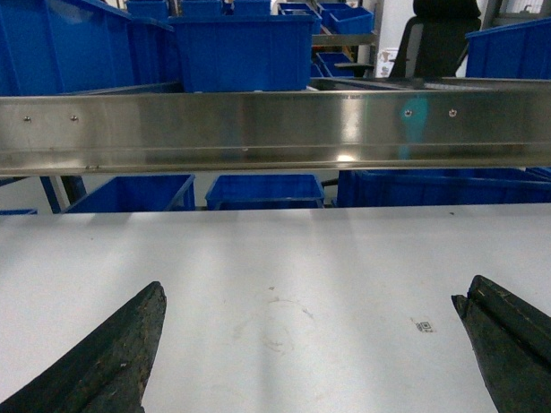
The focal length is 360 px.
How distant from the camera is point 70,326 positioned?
36.3cm

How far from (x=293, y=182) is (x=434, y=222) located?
39.43 inches

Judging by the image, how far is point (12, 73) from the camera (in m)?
0.48

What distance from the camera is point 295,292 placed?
1.298 ft

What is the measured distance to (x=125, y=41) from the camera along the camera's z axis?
0.80 metres

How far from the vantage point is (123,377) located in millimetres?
77

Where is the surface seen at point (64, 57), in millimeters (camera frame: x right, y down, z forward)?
(-334, -237, 588)

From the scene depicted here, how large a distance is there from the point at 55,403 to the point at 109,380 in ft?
0.04

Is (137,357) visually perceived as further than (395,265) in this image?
No

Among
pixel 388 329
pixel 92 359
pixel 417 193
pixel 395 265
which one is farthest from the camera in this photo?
pixel 417 193

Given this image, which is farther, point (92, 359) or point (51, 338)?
point (51, 338)

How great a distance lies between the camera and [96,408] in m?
0.07

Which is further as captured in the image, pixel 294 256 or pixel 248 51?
pixel 248 51

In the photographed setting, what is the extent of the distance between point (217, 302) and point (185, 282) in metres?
0.05

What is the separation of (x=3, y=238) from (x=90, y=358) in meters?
0.56

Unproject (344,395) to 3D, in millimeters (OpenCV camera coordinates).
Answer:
(56, 153, 287)

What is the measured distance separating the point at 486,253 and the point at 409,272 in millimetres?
115

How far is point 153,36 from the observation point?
0.90 m

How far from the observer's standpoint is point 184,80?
920 mm

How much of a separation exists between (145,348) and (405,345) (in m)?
0.30

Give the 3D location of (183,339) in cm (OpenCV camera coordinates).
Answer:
(-8.7, 12.6, 34.2)

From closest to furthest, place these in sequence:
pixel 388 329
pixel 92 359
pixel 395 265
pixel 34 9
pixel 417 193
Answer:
pixel 92 359 → pixel 388 329 → pixel 395 265 → pixel 34 9 → pixel 417 193

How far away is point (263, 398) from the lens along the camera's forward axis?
0.29 meters
